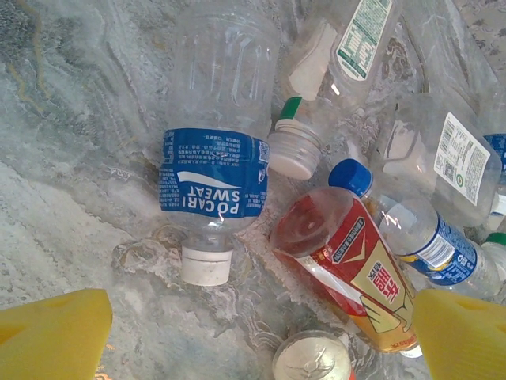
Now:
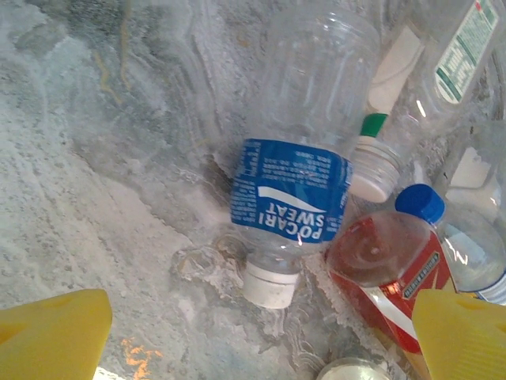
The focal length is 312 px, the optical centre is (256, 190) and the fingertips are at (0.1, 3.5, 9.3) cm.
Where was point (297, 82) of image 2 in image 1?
[202, 73]
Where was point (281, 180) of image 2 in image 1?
[195, 164]
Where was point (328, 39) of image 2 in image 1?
[226, 33]
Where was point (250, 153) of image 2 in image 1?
[167, 143]
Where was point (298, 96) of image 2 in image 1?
[205, 86]
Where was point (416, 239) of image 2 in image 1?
[341, 208]
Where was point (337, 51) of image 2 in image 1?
[236, 42]
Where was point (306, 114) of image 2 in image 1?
[213, 101]
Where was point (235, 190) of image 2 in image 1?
[159, 179]
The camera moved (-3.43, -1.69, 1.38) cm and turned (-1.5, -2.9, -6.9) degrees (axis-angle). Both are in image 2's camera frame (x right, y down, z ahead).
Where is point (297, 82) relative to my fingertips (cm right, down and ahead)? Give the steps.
In image 1: (202, 73)
Lens distortion: small
Without the rotation = (202, 73) rotated by (1.5, 2.9, 6.9) degrees = (233, 60)
Disparity in x = 233 − 297 = -64 px
Pixels from centre = 233 − 256 = -23 px
Depth = (focal length × move right − pixels from centre × move ahead) / disparity = (312 × (-3.43) − (-23) × 1.38) / (-64) = (-1070.16 − (-31.74)) / (-64) = -1038.42 / (-64) = 16.2 cm
Right of the camera = (x − centre x) × depth / focal length = (297 − 256) × 16.2 / 312 = 2.1 cm
Down from the camera = (y − centre y) × depth / focal length = (82 − 190) × 16.2 / 312 = -5.6 cm
Offset = (right, down, depth) − fingertips = (2.1, -5.6, 16.2) − (0.1, 3.5, 9.3) = (2.0, -9.1, 6.9) cm
Between the fingers? no
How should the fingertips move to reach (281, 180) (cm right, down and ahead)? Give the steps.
In image 1: (195, 164)
Lens distortion: small
Without the rotation = (195, 164) rotated by (1.5, 2.9, 6.9) degrees = (215, 150)
Disparity in x = 215 − 281 = -66 px
Pixels from centre = 215 − 256 = -41 px
Depth = (focal length × move right − pixels from centre × move ahead) / disparity = (312 × (-3.43) − (-41) × 1.38) / (-66) = (-1070.16 − (-56.58)) / (-66) = -1013.58 / (-66) = 15.4 cm
Right of the camera = (x − centre x) × depth / focal length = (281 − 256) × 15.4 / 312 = 1.2 cm
Down from the camera = (y − centre y) × depth / focal length = (180 − 190) × 15.4 / 312 = -0.5 cm
Offset = (right, down, depth) − fingertips = (1.2, -0.5, 15.4) − (0.1, 3.5, 9.3) = (1.1, -4.0, 6.1) cm
Between the fingers? no
